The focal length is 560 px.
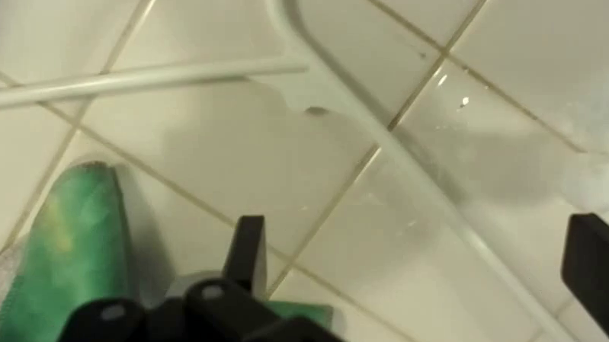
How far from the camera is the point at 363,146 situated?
234 mm

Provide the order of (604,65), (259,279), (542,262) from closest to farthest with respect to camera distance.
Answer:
(259,279) < (604,65) < (542,262)

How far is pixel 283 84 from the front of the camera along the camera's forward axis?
22.9cm

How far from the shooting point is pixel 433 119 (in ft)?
0.751

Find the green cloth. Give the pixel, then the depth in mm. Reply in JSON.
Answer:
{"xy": [66, 254], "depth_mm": 232}

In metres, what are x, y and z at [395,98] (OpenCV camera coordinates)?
(0.037, -0.030, 0.228)

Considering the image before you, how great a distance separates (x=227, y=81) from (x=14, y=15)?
91 millimetres

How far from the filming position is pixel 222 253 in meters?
0.252

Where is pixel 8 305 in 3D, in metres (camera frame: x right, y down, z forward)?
(-0.125, 0.056, 0.238)

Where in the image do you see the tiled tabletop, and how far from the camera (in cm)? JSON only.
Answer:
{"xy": [584, 2], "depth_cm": 21.2}

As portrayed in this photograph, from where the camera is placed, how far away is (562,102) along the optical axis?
0.732 feet

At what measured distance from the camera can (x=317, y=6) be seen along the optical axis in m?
0.220

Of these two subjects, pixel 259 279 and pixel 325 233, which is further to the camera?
pixel 325 233

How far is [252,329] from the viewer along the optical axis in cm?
9.9

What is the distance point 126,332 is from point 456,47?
17.0cm

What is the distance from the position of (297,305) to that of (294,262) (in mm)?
20

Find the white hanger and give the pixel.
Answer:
(314, 79)

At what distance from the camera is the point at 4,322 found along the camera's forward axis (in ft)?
0.769

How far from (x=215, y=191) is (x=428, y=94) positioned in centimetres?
10.0

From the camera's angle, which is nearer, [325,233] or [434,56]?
[434,56]
